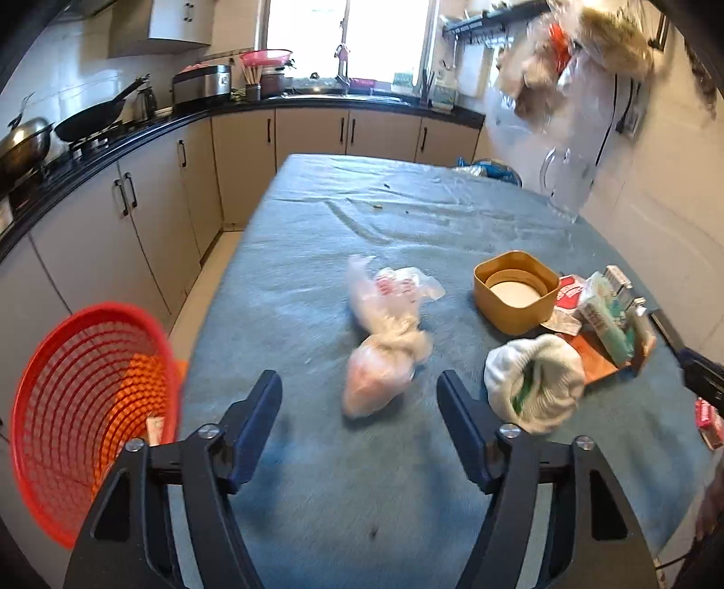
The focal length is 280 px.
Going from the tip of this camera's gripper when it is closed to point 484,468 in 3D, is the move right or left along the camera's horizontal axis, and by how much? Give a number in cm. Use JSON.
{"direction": "right", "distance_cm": 3.6}

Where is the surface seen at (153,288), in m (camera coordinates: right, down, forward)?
(-0.786, -0.049, 0.844)

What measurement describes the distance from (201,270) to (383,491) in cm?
145.8

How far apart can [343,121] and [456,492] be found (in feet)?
4.77

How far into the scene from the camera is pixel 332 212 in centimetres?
31.5

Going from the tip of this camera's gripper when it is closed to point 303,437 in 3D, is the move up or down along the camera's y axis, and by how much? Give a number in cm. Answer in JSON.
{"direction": "down", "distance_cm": 3.7}

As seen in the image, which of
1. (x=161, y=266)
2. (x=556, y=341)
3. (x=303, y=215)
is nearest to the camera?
(x=556, y=341)

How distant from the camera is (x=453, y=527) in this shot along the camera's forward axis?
101 mm

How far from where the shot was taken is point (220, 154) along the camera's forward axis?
120.9 centimetres

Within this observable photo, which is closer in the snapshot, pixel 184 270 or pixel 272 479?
pixel 272 479

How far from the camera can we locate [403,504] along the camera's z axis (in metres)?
0.11

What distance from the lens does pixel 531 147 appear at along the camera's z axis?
0.83m

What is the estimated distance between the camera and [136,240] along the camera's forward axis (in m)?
0.71

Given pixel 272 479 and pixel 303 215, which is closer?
pixel 272 479

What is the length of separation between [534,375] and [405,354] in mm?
80

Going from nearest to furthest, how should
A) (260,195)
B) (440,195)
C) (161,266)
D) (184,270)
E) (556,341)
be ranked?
1. (556,341)
2. (440,195)
3. (161,266)
4. (184,270)
5. (260,195)

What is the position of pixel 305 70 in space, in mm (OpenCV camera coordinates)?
(-360, -1517, 1332)

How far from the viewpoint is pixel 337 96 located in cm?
117.3

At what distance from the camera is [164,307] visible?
92.5cm

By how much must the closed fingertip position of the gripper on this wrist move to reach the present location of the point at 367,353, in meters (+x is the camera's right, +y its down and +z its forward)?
(0.004, -0.008, 0.010)

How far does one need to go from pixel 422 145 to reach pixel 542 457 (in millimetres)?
1507

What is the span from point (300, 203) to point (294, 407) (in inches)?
10.14

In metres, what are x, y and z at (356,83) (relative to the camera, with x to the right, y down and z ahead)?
(-0.023, -1.383, 1.369)

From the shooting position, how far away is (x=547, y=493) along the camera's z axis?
0.11 m

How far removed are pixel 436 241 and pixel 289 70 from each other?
175.2 cm

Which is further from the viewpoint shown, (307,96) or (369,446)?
(307,96)

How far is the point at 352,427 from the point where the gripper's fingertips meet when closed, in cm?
3.5
